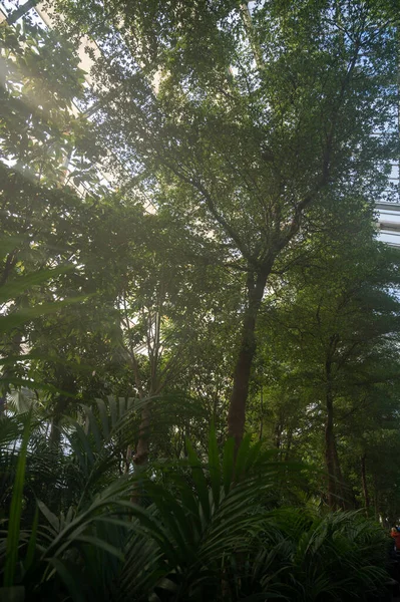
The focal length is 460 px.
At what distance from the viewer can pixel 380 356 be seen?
995cm

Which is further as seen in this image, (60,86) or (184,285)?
(184,285)

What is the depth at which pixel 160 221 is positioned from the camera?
5.61m

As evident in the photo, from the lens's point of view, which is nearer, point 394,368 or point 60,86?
point 60,86

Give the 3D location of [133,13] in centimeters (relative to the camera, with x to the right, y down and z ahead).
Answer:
(-68, -297, 473)

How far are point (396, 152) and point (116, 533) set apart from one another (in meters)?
5.40

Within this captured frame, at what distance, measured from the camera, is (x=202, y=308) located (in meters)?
5.80

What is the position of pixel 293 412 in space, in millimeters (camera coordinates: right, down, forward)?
(2218, 2660, 10875)

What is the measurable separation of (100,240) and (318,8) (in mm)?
3352

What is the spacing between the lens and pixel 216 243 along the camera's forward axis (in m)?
5.82

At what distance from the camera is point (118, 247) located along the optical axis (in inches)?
179

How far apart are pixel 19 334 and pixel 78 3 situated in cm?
340

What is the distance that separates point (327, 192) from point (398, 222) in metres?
9.48

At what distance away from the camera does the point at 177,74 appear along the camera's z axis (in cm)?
529

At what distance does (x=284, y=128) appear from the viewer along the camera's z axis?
537cm

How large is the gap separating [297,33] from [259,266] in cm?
260

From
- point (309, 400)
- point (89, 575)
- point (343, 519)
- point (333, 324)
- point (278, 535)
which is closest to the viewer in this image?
point (89, 575)

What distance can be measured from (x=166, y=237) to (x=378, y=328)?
5.91 metres

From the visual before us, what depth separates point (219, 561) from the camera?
191cm

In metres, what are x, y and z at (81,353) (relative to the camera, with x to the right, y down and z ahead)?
(-1.50, 0.67, 5.80)

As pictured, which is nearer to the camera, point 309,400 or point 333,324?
point 333,324

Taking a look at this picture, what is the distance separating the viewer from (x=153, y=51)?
16.5 feet

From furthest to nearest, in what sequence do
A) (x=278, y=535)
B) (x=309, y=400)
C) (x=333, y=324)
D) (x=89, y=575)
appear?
(x=309, y=400) > (x=333, y=324) > (x=278, y=535) > (x=89, y=575)
